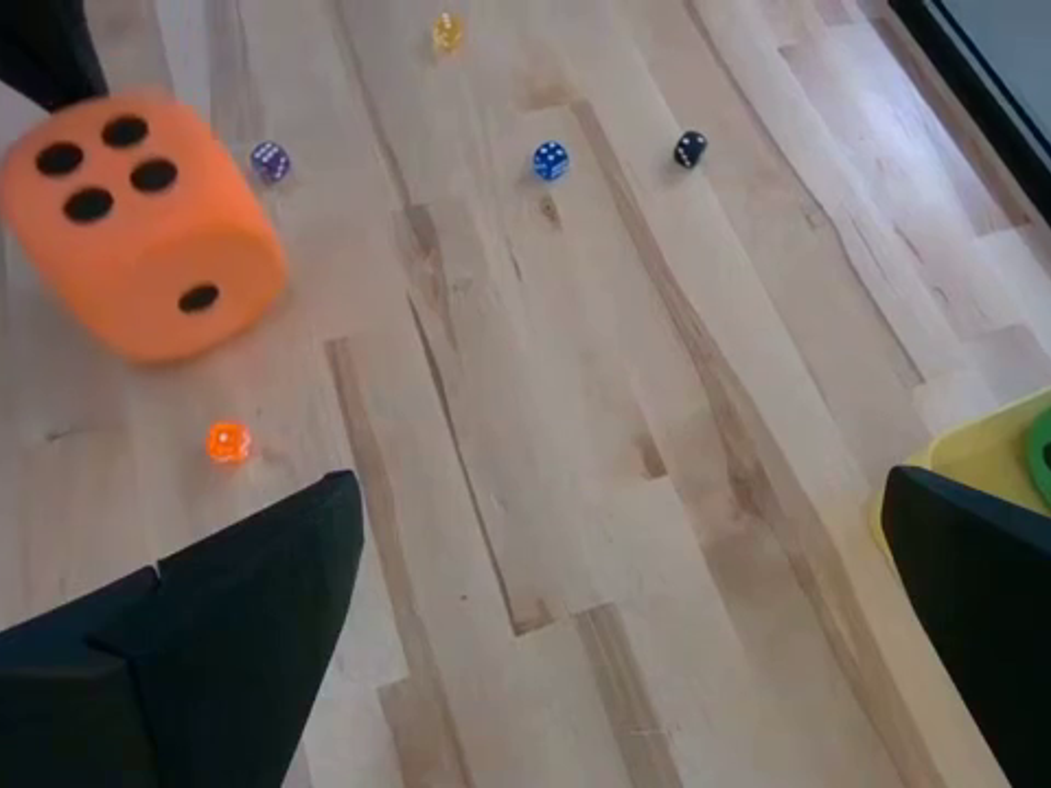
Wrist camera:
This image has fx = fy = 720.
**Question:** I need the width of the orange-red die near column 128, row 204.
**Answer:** 7.8 centimetres

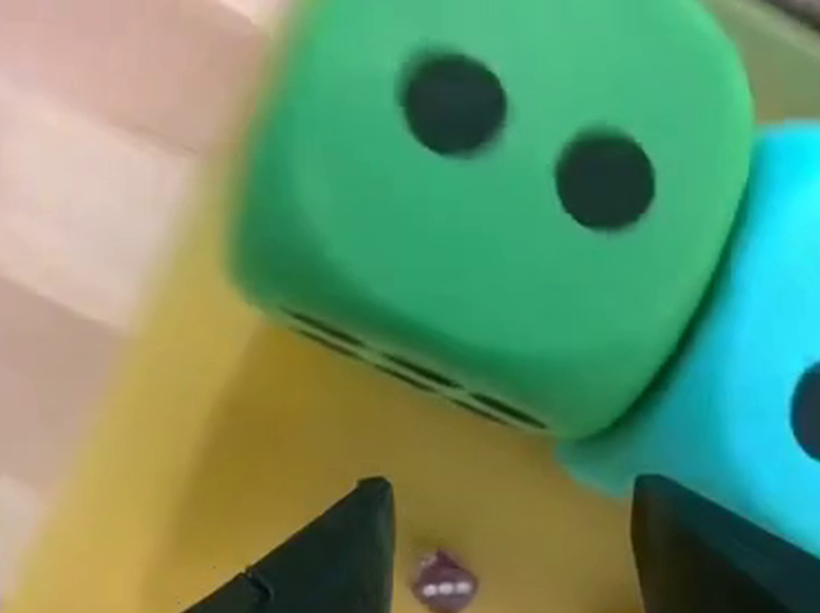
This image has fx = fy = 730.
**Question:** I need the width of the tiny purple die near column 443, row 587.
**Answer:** 1.7 centimetres

